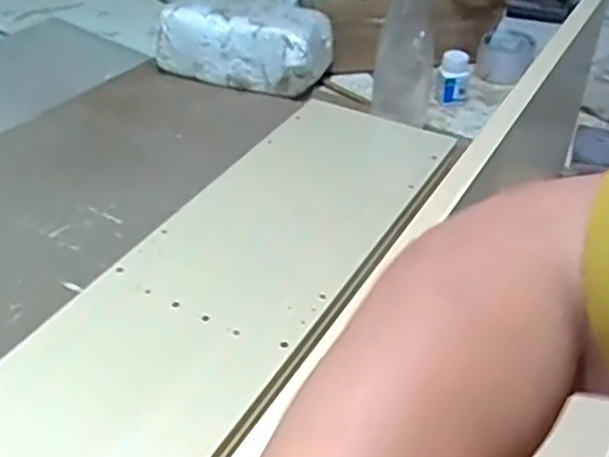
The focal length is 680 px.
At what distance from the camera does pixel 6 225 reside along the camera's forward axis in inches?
29.62

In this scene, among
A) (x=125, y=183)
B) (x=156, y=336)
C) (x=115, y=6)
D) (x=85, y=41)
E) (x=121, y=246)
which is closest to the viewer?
(x=156, y=336)

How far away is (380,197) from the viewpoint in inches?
29.64

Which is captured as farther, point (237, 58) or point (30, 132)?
point (237, 58)

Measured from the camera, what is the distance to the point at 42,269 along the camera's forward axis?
0.710 metres

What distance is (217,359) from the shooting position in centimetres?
56.1

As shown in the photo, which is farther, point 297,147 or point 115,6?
point 115,6

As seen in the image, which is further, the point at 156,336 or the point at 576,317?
the point at 156,336

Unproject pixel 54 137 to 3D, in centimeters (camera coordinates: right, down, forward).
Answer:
(-33.6, -12.3, 90.5)

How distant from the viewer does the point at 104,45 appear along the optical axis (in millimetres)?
1121

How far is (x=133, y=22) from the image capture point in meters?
1.293

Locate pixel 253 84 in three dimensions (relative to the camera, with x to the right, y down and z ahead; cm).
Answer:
(-7.7, -21.6, 101.6)

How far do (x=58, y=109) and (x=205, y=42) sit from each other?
9.30 inches

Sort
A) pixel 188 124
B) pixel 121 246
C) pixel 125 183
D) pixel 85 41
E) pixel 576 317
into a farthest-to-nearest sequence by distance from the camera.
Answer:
1. pixel 85 41
2. pixel 188 124
3. pixel 125 183
4. pixel 121 246
5. pixel 576 317

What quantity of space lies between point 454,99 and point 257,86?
0.951 feet

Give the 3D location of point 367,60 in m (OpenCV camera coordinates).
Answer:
(0.100, -0.270, 1.092)

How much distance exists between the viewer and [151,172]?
33.79 inches

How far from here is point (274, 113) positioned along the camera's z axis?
3.323 ft

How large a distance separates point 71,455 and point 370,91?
68.2 cm

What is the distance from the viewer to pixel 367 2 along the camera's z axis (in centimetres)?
98.7

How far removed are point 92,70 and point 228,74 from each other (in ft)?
0.776

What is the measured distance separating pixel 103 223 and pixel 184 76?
369 mm

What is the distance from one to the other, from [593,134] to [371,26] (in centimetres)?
36.2
